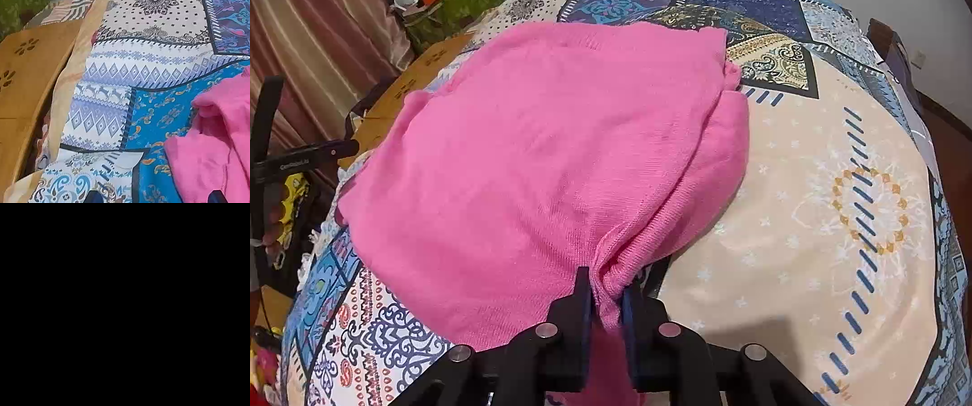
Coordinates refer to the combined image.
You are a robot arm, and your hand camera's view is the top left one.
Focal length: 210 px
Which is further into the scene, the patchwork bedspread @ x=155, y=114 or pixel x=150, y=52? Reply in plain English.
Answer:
Pixel x=150, y=52 is further away.
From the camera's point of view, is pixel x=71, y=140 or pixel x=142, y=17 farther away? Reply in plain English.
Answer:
Pixel x=142, y=17 is deeper.
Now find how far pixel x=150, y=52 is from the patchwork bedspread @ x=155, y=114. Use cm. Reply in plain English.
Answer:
About 13.3 cm apart.
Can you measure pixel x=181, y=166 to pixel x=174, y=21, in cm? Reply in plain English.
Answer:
Close to 33.1 cm.
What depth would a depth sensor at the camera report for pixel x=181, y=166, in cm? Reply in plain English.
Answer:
I'd estimate 16.0 cm.
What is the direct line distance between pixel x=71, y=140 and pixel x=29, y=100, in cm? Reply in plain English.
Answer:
Best guess: 17.4 cm.
